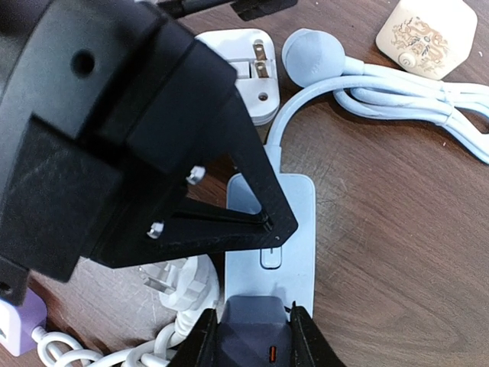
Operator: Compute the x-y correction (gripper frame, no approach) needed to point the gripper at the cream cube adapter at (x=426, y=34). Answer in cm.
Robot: right by 11.1 centimeters, up by 12.5 centimeters
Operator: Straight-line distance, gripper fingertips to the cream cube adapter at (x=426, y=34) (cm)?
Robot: about 18.7 centimeters
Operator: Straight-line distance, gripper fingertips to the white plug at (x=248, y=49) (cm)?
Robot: about 14.9 centimeters
